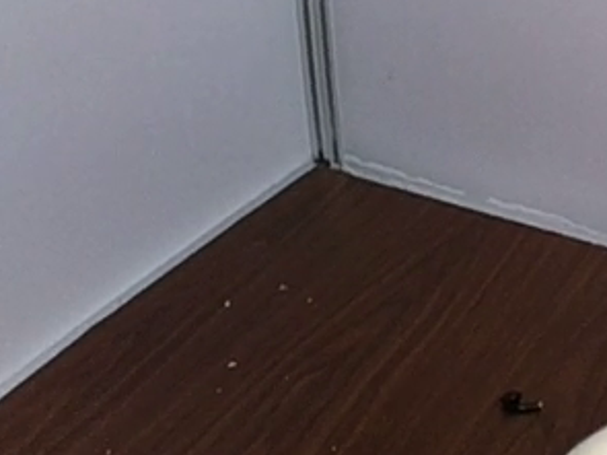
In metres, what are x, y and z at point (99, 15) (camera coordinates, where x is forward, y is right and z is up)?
(0.636, -0.203, 0.199)

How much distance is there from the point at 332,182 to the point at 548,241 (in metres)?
0.288

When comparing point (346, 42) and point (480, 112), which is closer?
point (480, 112)

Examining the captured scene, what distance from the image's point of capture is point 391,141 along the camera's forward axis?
34.83 inches

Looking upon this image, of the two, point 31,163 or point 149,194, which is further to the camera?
point 149,194

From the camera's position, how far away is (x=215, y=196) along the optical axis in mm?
823

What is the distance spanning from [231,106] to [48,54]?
255mm

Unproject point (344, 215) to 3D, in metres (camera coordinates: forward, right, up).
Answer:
(0.800, 0.048, 0.014)

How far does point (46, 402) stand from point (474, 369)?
387 millimetres

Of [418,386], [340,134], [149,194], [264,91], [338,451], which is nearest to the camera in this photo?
[338,451]

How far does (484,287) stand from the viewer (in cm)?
65.2

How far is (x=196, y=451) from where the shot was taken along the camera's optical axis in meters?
0.535

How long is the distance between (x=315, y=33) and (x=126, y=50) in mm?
281

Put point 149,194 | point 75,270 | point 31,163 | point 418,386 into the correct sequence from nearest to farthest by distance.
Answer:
point 418,386
point 31,163
point 75,270
point 149,194

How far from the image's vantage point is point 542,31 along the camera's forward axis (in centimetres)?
67.2

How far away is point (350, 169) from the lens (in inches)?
35.24

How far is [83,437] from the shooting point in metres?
0.561

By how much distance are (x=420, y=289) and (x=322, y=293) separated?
0.097 metres

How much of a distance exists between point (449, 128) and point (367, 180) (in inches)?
4.83

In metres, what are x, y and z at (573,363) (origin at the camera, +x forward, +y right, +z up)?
(0.547, 0.225, -0.117)

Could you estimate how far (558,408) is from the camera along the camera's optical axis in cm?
51.0

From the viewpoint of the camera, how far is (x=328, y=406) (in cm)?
55.5

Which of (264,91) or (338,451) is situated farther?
(264,91)
